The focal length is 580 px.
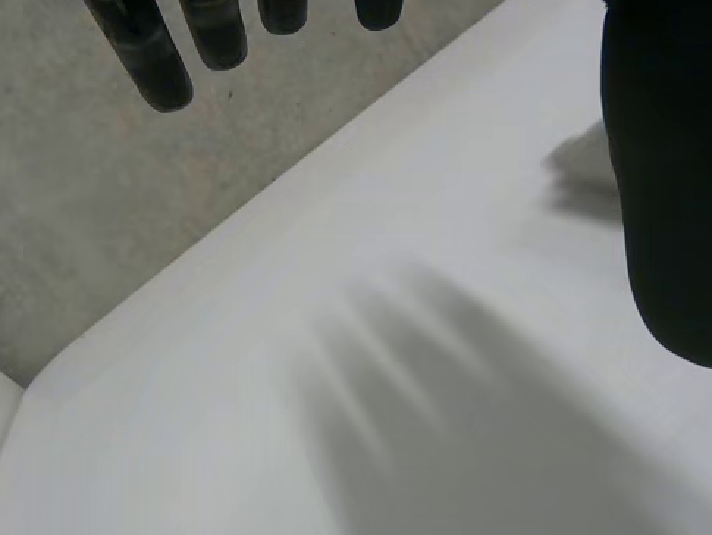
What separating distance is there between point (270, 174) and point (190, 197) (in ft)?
0.294

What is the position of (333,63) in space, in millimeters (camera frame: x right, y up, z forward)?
(-24, 226, 636)

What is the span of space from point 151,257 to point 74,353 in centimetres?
12.0

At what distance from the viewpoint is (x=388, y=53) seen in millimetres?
651

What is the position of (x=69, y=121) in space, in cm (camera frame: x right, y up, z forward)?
(-27.7, 14.2, 57.4)

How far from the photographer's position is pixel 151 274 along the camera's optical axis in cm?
63.6

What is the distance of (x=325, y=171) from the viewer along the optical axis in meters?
0.583

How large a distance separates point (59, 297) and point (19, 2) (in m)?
0.284

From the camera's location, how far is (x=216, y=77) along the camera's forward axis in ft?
1.976

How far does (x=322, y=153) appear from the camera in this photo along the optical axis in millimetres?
629

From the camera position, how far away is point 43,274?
1.992ft

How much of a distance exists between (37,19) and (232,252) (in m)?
0.275

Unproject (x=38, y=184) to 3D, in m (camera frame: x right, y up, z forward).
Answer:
(-0.309, 0.082, 0.582)

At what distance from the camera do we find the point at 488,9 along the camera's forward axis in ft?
2.198

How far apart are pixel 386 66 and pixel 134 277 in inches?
14.29

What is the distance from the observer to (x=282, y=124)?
0.638m

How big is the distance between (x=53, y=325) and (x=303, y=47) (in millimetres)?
393

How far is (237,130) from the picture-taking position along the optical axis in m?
0.625
